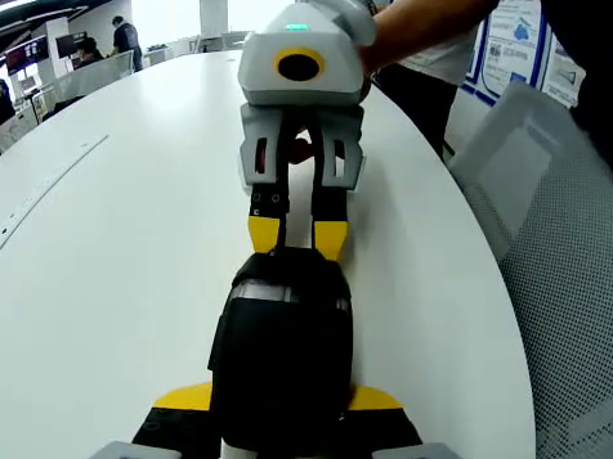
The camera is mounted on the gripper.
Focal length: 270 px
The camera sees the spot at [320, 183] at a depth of 0.174 m.
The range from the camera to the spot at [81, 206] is 0.234 m.
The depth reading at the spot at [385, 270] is 0.204 m.
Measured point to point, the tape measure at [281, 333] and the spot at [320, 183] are 0.118 m apart.
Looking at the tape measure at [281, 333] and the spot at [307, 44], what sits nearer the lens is the tape measure at [281, 333].
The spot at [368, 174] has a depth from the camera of 0.310 m.
